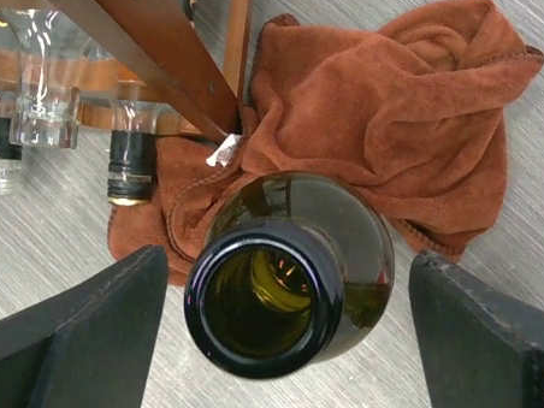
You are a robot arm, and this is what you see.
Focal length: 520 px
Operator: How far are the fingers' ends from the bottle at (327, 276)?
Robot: About 0.055 m
